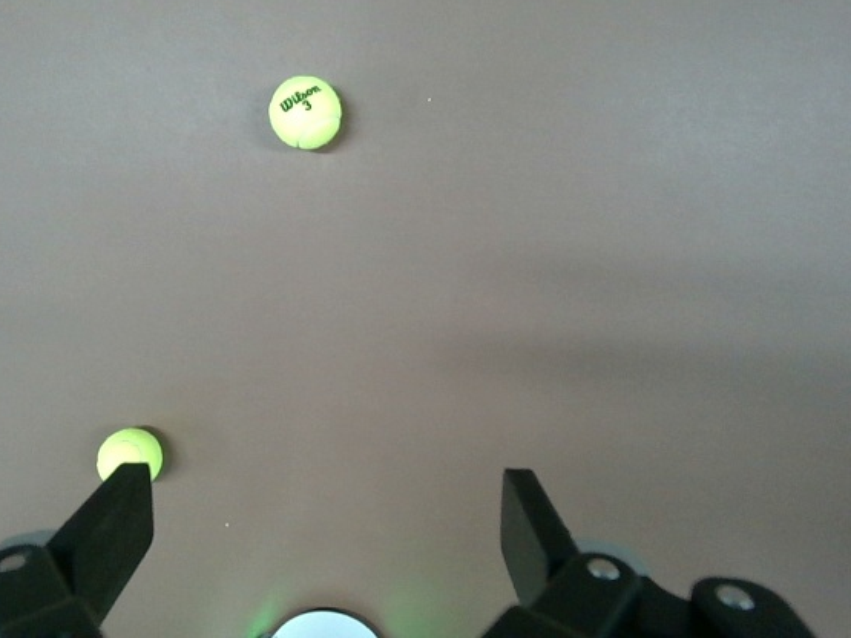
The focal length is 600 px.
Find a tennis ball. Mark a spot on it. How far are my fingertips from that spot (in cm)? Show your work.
Where the fingertips would meet: pixel (327, 501), depth ~ 16.4 cm
Tennis ball: pixel (304, 109), depth ~ 54.7 cm
Forward = object depth - fingertip depth = 54.7 - 16.4 = 38.3 cm
Right of the fingertips ~ -4.6 cm
Down from the fingertips ~ -21.6 cm
Straight-line distance = sqrt(forward**2 + right**2 + down**2) = sqrt(38.3**2 + (-4.6)**2 + (-21.6)**2) = 44.2 cm
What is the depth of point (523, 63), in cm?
58.8
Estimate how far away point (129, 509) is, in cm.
13.7
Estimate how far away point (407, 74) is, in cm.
59.6
